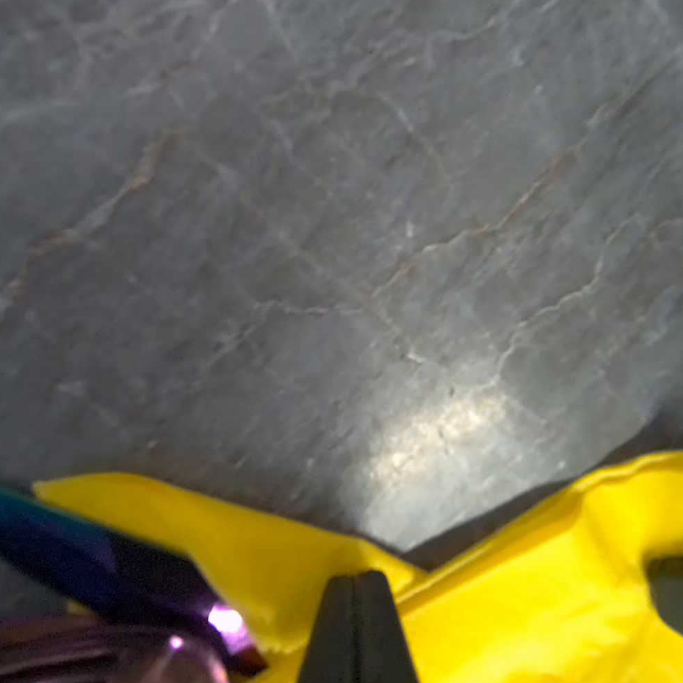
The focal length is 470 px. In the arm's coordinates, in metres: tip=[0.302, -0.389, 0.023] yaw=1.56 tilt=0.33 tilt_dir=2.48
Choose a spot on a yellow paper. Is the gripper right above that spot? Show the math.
Yellow paper: at (548, 657)
Where the gripper would land: (334, 577)
Offset right in the image: about 0.050 m
Offset up in the image: about -0.024 m
Image right, in the arm's axes = (cos(yaw), sin(yaw)) = (cos(1.56), sin(1.56)) = (0.011, 1.000)
Image up, in the arm's axes = (-sin(yaw), cos(yaw)) = (-1.000, 0.011)
Move = offset right * image right + offset up * image up = 0.050 * (0.011, 1.000) + (-0.024) * (-1.000, 0.011) = (0.025, 0.050) m
Target = tip + move = (0.302, -0.389) + (0.025, 0.050) = (0.327, -0.339) m
Length of the move = sqrt(0.025^2 + 0.050^2) = 0.056 m
Lined up (within 0.02 m)? 0.056 >= 0.02, so no
